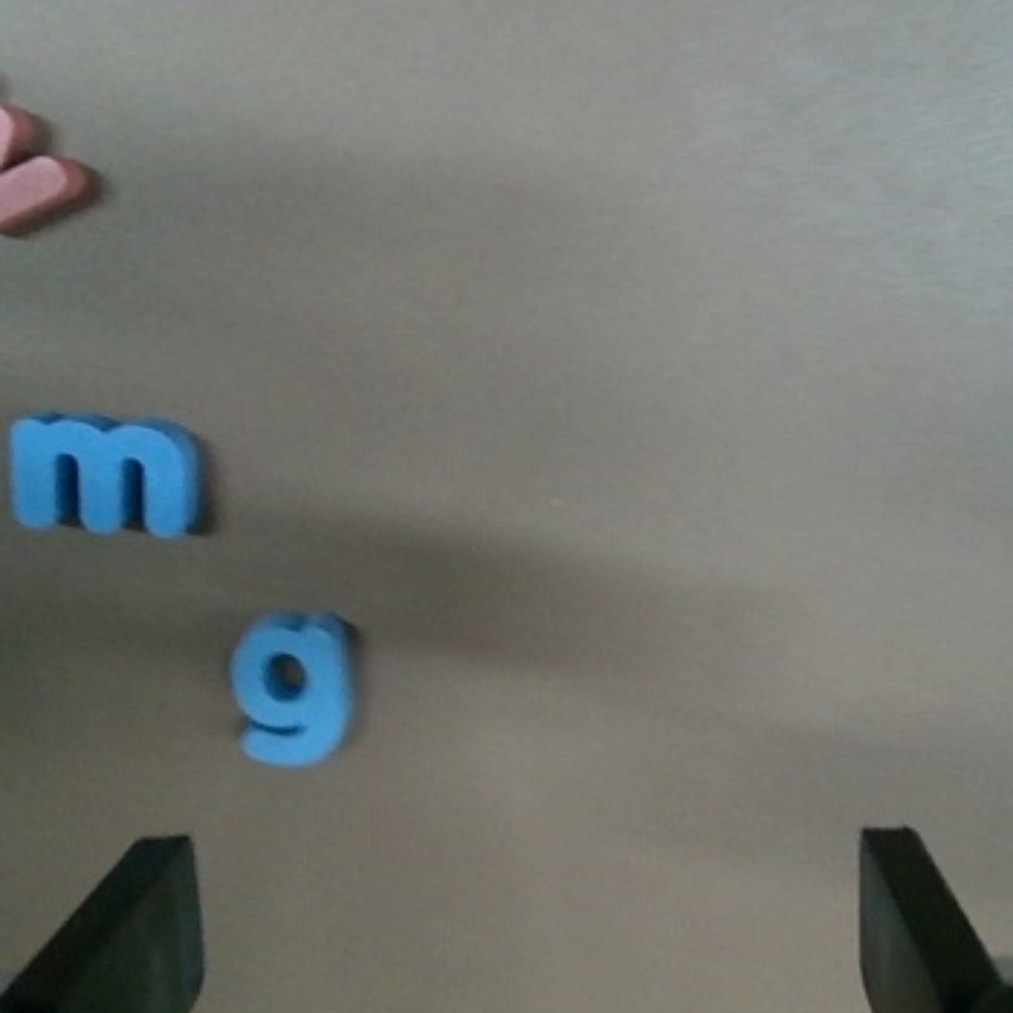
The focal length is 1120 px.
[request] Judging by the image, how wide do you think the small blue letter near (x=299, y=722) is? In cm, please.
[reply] 2.5
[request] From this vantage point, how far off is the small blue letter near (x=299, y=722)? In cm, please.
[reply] 24.6
